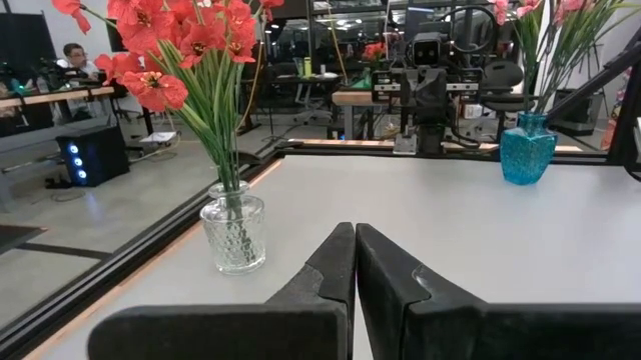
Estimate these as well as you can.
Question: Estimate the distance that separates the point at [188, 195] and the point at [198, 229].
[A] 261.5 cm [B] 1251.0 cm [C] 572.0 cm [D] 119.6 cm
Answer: A

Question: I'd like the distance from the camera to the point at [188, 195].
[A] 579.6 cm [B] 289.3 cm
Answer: B

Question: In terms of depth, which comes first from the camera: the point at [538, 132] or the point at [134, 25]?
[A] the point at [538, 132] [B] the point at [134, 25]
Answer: B

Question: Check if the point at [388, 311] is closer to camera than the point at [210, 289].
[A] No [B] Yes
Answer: B

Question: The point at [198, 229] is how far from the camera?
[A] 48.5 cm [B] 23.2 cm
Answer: A

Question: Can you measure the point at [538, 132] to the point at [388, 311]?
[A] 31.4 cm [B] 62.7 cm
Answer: B

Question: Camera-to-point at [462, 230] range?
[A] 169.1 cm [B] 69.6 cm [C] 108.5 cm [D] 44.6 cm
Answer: D

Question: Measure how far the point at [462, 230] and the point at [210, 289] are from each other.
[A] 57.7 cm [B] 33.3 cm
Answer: B

